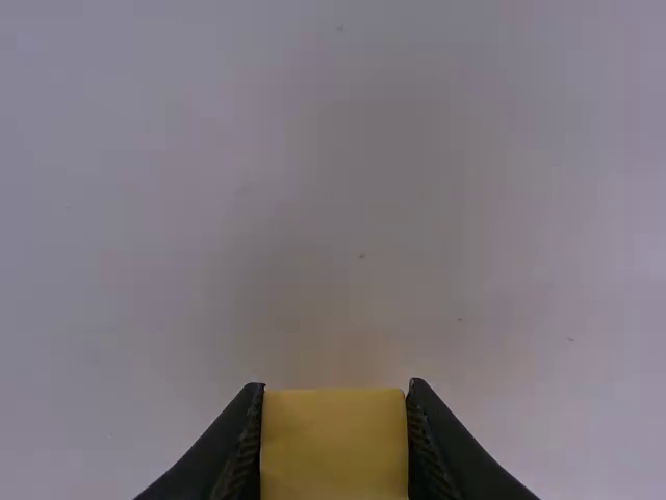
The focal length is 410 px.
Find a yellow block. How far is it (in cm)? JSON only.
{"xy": [334, 443], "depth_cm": 8.4}
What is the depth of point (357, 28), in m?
0.09
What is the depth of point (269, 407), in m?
0.09
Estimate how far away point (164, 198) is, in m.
0.11
